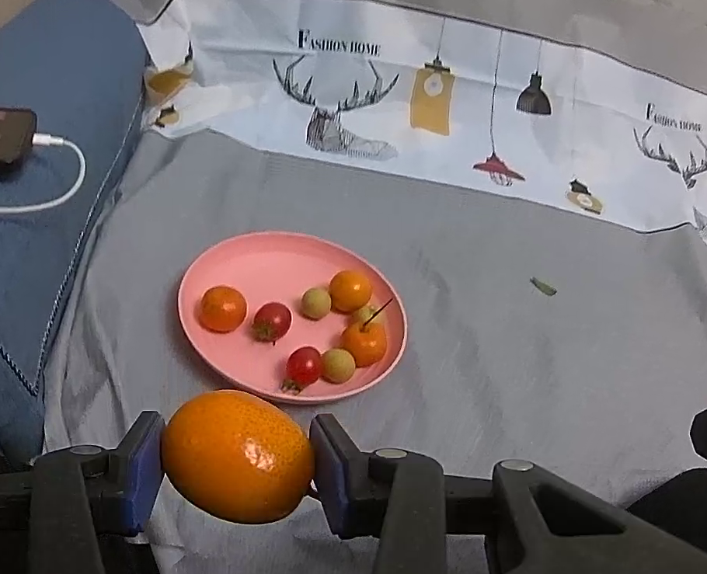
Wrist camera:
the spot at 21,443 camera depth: 32.4cm
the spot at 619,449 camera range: 48.6cm
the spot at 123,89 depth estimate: 59.5cm
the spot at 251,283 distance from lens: 52.4cm
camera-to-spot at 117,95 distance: 56.9cm
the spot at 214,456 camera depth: 12.2cm
